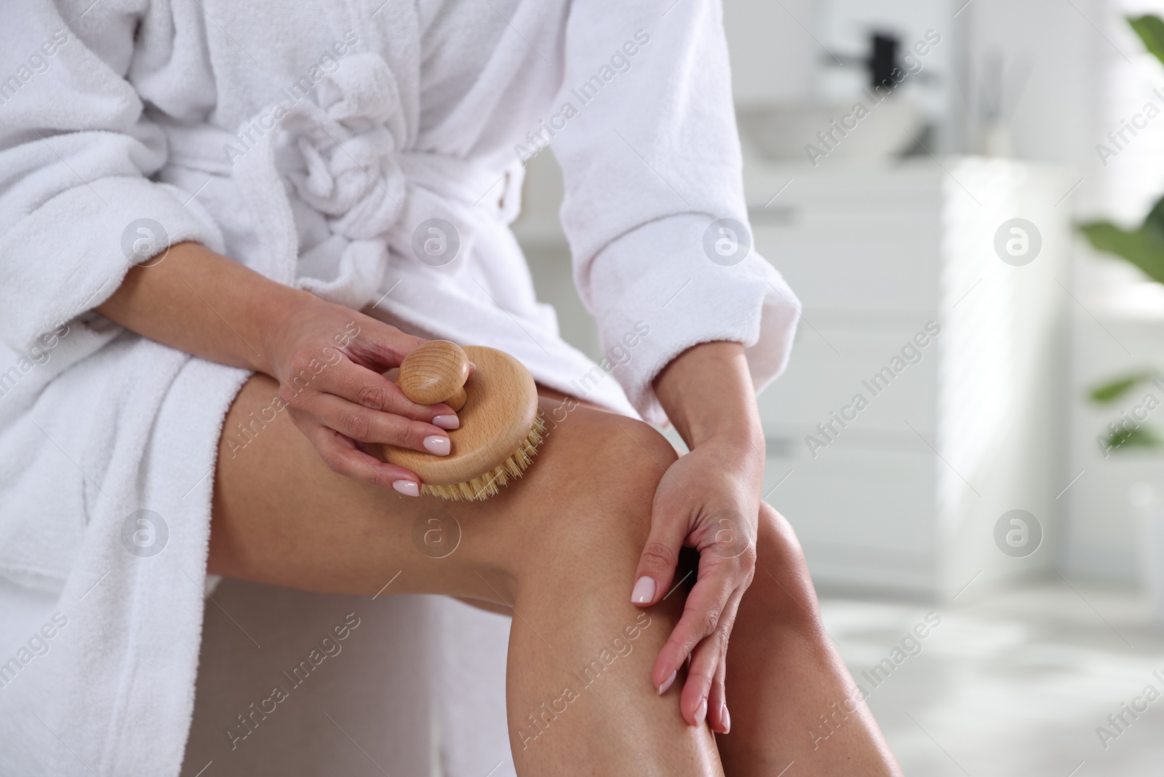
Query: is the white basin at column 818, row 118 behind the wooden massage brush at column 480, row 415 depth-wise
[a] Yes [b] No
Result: [a] Yes
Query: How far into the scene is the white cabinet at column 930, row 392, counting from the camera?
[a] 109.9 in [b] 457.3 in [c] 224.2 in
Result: [a] 109.9 in
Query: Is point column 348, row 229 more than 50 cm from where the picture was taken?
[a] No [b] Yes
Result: [b] Yes
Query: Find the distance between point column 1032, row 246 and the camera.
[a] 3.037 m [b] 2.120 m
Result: [a] 3.037 m
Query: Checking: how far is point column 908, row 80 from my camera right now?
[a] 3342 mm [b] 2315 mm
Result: [a] 3342 mm
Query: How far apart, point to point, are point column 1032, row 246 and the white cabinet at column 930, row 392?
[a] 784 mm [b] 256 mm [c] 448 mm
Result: [c] 448 mm
